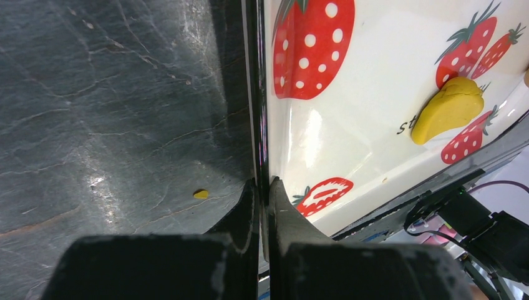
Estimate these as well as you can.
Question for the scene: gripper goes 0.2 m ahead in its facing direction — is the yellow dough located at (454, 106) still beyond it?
no

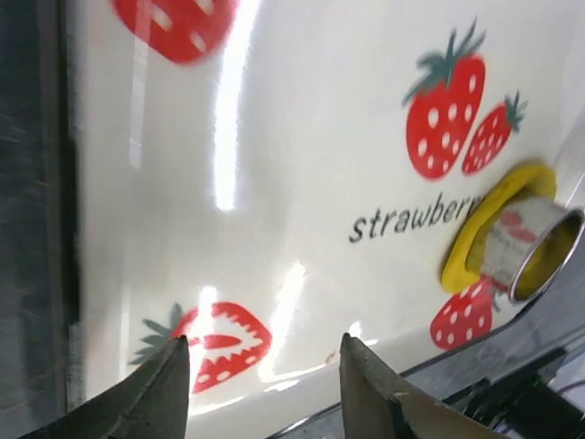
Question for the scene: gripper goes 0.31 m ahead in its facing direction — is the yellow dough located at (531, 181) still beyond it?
no

